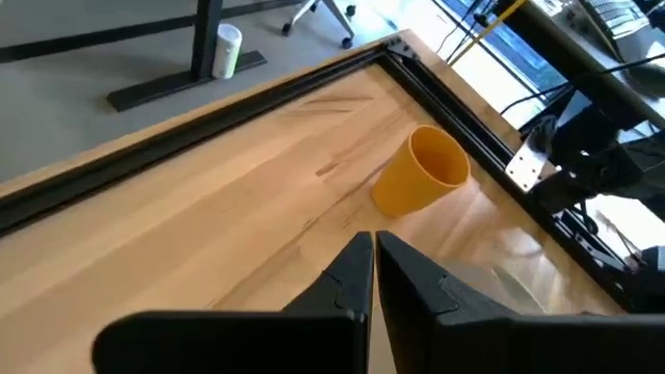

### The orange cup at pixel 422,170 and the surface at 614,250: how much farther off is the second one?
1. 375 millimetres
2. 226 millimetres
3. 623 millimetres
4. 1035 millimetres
2. 226 millimetres

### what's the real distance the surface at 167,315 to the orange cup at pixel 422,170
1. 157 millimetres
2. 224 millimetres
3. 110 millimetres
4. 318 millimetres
4. 318 millimetres

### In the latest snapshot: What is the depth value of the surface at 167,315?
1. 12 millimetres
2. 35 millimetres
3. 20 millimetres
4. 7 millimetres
2. 35 millimetres

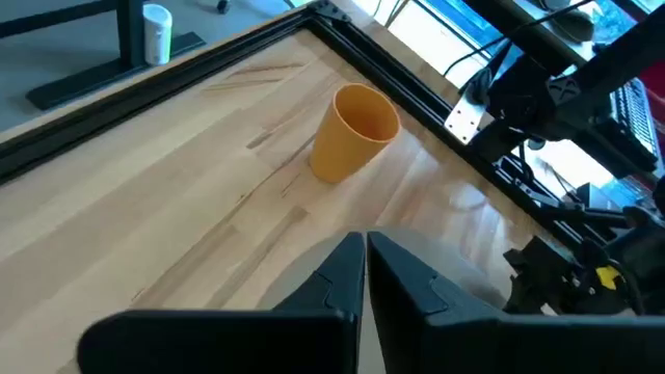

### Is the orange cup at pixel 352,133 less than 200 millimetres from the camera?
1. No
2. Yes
1. No

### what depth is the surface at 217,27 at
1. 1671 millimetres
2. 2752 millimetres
1. 1671 millimetres

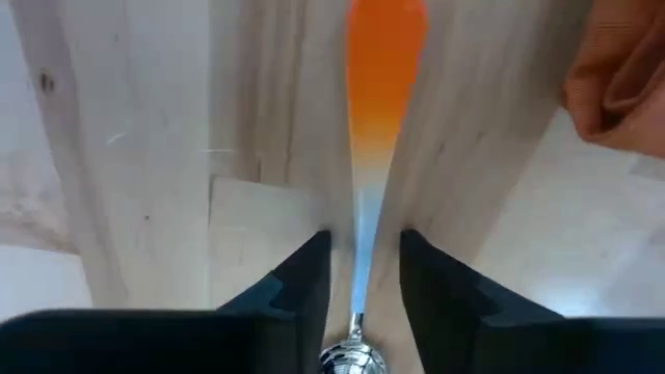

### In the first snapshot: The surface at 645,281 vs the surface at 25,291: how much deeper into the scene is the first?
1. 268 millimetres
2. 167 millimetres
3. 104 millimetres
1. 268 millimetres

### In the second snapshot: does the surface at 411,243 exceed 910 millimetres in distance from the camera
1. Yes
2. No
2. No

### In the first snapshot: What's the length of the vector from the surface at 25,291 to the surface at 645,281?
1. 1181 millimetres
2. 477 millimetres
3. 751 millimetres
3. 751 millimetres

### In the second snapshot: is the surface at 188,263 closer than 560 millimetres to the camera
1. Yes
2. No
1. Yes

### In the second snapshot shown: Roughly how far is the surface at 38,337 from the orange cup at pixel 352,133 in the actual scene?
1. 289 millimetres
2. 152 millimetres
1. 289 millimetres

